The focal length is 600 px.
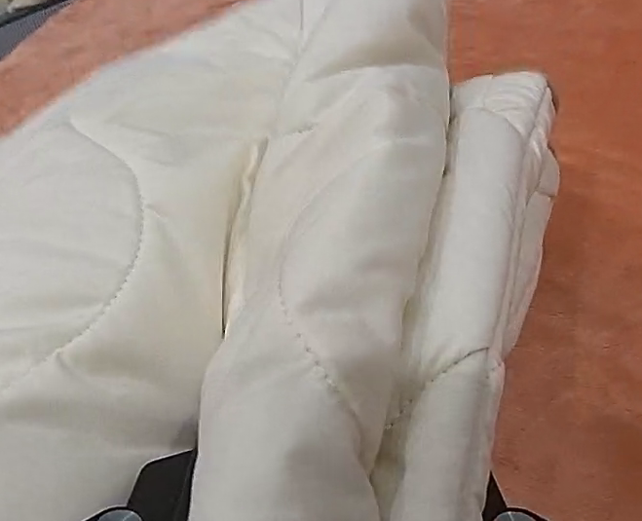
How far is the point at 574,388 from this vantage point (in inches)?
7.20

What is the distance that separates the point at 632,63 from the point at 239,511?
0.380 metres

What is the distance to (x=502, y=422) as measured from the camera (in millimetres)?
181

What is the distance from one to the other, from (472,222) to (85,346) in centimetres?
8.1

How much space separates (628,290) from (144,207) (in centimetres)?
17.3

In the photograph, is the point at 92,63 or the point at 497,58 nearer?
the point at 497,58

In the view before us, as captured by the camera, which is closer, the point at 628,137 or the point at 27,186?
the point at 27,186

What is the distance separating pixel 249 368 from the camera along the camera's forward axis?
0.088 metres

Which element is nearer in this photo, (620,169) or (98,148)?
(98,148)

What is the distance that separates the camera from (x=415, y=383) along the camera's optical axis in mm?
92

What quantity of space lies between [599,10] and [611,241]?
296 mm

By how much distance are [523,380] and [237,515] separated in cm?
14.4

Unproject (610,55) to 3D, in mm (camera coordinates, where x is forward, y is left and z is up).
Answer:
(358, -195, 138)

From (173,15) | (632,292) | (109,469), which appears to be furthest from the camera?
(173,15)

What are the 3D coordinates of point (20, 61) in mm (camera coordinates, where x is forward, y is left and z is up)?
(769, 434, 289)

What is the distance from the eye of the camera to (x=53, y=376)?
114 millimetres

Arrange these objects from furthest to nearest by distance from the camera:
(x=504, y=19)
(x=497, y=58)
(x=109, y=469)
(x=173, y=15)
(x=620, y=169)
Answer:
1. (x=173, y=15)
2. (x=504, y=19)
3. (x=497, y=58)
4. (x=620, y=169)
5. (x=109, y=469)

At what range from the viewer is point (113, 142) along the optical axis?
165mm

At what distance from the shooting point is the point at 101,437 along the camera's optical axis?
112 mm

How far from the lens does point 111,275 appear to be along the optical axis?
0.130m

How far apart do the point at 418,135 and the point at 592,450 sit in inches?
4.50

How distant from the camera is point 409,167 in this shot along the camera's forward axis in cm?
11.0

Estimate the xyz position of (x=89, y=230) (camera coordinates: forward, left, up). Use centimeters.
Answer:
(14.0, 5.7, 0.7)
